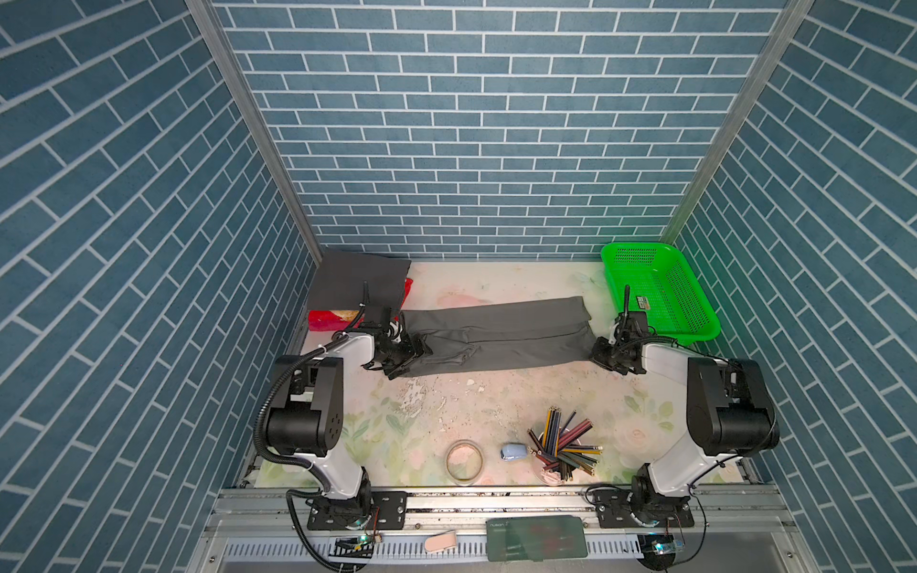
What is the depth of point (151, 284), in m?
0.608
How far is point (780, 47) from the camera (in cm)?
76.0
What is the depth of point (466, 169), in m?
1.001
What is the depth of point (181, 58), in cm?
67.8
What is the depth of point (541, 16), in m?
0.730
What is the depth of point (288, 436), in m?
0.474
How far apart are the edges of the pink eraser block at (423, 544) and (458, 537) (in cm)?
7.0
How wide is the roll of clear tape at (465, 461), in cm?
9.9
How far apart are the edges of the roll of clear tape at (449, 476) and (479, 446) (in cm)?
9.3
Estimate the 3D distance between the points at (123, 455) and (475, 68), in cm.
98.1
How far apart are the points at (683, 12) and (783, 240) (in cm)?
52.5
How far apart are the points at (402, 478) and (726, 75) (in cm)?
119.4
